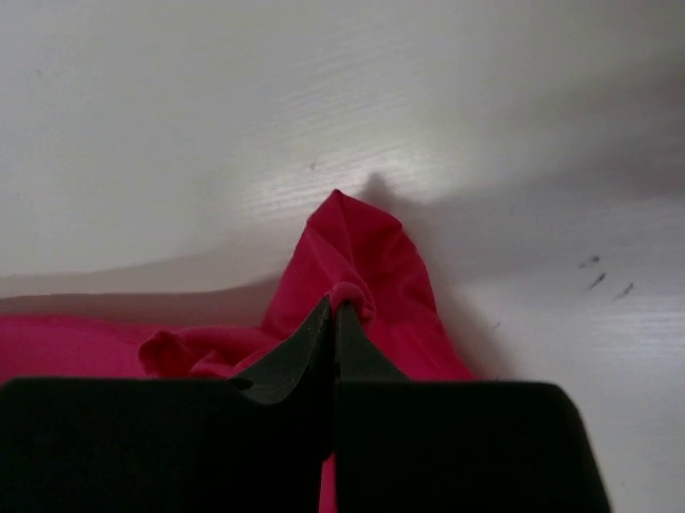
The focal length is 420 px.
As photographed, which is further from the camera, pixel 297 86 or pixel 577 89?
pixel 297 86

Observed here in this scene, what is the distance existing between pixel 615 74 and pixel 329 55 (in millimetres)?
136

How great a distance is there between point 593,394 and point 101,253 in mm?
348

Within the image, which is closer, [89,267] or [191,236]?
[191,236]

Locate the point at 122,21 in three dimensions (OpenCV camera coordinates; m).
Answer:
(-0.140, -0.142, 0.254)

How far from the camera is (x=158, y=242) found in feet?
0.978

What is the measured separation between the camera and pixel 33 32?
278 millimetres

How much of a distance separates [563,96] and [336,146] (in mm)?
115

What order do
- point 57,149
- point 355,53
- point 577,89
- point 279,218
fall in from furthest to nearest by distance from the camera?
point 57,149, point 279,218, point 355,53, point 577,89

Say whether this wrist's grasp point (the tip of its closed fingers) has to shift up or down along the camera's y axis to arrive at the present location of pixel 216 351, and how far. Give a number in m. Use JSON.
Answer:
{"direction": "down", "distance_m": 0.047}

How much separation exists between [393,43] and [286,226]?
4.68 inches

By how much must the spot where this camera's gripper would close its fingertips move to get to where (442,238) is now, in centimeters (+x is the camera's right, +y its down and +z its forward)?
(5.5, -2.7, 8.1)

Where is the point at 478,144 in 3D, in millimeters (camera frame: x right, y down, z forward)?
(63, -54, 209)

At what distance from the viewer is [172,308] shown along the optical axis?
0.313 metres

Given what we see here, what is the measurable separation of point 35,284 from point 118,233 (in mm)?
120

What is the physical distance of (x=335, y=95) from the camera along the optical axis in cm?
22.5

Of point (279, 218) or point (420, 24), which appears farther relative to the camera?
point (279, 218)

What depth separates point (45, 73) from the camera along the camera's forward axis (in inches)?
11.24

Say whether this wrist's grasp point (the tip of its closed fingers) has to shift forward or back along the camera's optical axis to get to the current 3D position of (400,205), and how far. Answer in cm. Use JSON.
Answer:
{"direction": "forward", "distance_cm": 8.3}

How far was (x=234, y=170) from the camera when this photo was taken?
260 mm

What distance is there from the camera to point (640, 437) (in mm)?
229

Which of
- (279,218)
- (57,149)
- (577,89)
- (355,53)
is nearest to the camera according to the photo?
(577,89)

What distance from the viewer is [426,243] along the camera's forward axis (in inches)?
9.21

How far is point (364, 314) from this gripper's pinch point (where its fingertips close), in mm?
11

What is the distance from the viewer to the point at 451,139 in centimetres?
21.3

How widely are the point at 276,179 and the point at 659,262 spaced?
0.206 m

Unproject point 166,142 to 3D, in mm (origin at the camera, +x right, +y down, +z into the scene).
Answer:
(-120, -72, 270)
